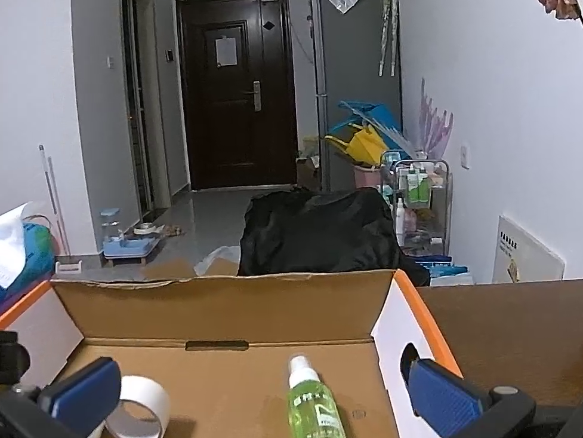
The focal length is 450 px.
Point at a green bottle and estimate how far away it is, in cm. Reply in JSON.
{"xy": [320, 423], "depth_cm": 25.2}
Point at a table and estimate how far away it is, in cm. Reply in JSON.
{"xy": [534, 352], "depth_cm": 34.5}
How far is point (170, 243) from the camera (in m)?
3.08
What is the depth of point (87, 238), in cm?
266.2
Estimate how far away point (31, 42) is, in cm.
224.2
